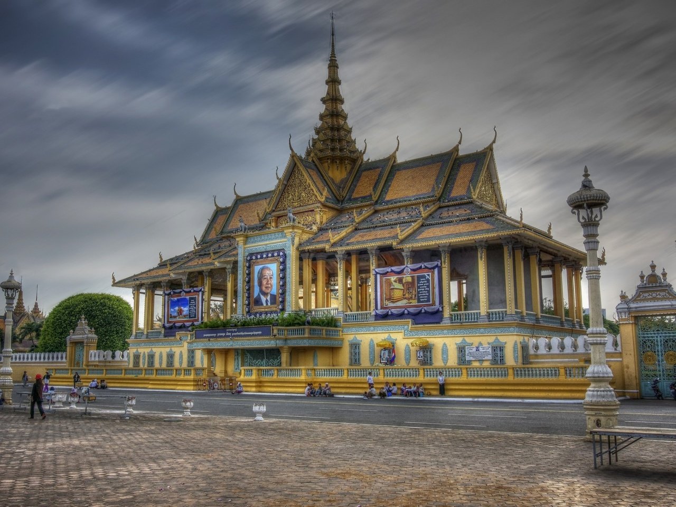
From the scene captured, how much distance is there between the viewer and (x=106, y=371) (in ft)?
137

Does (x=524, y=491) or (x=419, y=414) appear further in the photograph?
(x=419, y=414)

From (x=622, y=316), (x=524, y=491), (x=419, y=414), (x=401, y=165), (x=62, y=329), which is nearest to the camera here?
(x=524, y=491)

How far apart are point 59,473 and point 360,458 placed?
14.3 ft

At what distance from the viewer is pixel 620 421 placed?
15367 millimetres

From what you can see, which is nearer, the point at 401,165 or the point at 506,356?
the point at 506,356

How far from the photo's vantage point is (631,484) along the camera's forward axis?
826cm

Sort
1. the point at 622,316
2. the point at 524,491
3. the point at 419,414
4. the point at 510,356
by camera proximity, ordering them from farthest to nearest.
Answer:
the point at 510,356 → the point at 622,316 → the point at 419,414 → the point at 524,491

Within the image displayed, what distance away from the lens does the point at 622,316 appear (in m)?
23.3

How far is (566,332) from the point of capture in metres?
37.3

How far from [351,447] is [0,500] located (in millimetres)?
5949

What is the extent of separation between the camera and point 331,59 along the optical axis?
54.2 m

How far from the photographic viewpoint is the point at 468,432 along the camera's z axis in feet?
45.8

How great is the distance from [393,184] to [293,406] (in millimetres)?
24351

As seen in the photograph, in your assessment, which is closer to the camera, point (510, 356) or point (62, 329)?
point (510, 356)

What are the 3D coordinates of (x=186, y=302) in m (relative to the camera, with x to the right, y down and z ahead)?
(-10.27, 3.31, 45.38)

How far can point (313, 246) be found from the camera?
128 feet

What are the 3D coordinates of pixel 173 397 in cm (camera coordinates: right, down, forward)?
(-711, 622, 2892)

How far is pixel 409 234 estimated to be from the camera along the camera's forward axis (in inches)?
1431

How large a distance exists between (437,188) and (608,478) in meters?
32.5

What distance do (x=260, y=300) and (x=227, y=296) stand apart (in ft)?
16.9

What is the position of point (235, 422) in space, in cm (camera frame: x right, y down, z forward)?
(-261, 429, 1700)

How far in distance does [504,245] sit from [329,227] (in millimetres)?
12291
